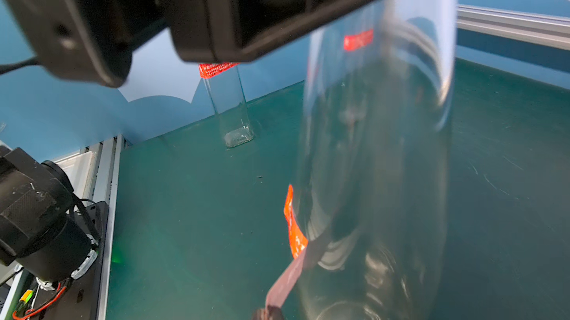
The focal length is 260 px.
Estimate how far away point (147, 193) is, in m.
0.439
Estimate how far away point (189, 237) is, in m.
0.354
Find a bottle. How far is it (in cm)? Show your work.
Position in the image: (227, 99)
Endpoints: (213, 106), (245, 99)
Size in pixels = √((245 − 213)² + (106 − 99)²) = 33 px
Physical size ≈ 5.3 cm
Distance = focal length × physical size ÷ size in pixels = 260 × 5.3 ÷ 33 = 41.8 cm
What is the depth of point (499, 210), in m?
0.297
